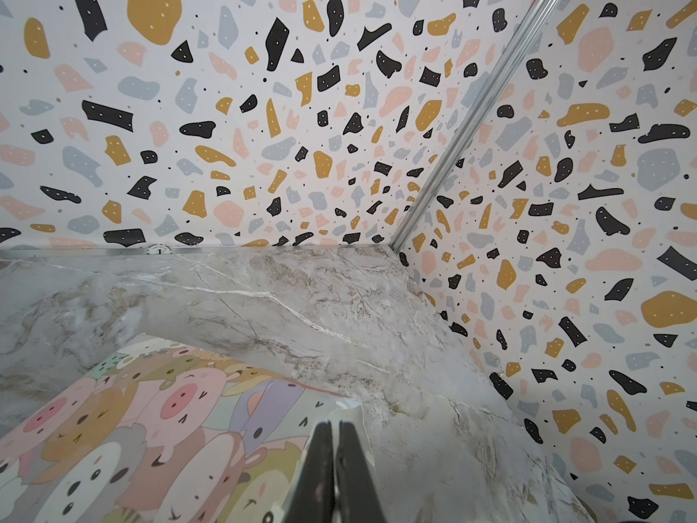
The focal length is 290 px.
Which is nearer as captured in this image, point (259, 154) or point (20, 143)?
point (20, 143)

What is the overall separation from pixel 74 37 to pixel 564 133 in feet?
2.52

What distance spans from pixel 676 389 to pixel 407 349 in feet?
1.42

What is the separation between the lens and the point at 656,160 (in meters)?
0.50

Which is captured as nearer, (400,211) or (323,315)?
(323,315)

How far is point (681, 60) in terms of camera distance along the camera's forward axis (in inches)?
18.85

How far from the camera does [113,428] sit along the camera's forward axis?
0.669 feet

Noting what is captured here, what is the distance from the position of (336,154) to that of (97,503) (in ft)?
1.87

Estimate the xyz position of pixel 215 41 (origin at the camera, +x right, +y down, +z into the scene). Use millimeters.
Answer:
(-176, -270, 394)

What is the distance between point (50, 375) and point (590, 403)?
867 mm

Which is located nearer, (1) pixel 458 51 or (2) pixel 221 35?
(2) pixel 221 35

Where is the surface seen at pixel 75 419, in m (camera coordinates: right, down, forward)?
(-0.224, 0.120, 0.226)

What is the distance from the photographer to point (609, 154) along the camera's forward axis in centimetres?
54.5

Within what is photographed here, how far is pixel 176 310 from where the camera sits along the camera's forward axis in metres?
0.45

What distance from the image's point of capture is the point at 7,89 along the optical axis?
0.33 metres

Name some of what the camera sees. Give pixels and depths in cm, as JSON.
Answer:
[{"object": "small white paper bag", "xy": [143, 443], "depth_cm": 18.4}, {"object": "grey marble worktop", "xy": [289, 307], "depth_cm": 54.4}]

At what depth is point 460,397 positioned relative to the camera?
1.878ft

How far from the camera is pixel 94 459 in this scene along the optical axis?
183 mm
